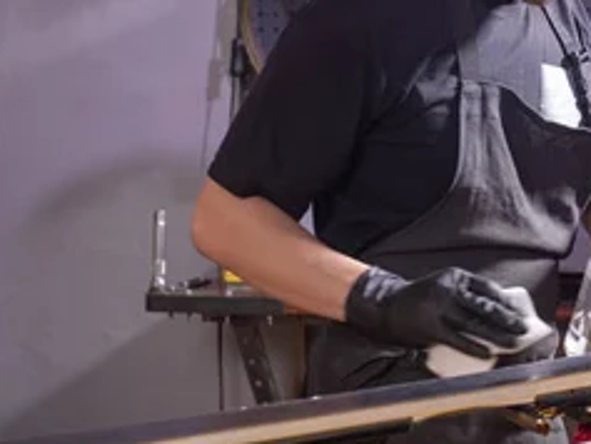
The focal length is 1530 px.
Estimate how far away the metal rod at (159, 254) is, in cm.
309.8
